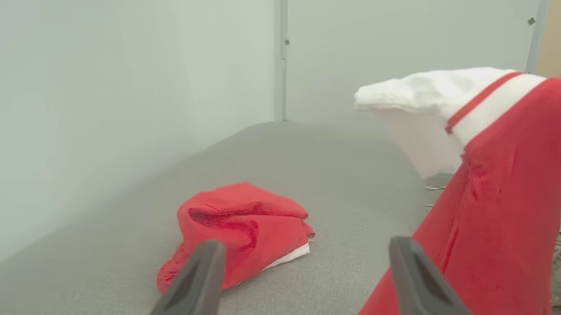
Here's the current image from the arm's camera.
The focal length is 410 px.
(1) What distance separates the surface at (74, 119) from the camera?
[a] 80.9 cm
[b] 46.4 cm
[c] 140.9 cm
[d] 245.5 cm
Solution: [a] 80.9 cm
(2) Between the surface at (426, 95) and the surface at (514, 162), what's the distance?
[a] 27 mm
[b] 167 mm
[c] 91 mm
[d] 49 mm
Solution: [d] 49 mm
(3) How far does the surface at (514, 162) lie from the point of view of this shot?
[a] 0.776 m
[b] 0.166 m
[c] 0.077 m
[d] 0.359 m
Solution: [b] 0.166 m
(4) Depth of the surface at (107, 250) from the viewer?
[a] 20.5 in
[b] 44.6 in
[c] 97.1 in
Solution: [a] 20.5 in
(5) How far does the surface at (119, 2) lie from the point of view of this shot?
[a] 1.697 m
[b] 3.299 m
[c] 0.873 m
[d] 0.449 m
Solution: [c] 0.873 m
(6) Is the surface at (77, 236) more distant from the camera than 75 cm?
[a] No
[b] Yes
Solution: [a] No
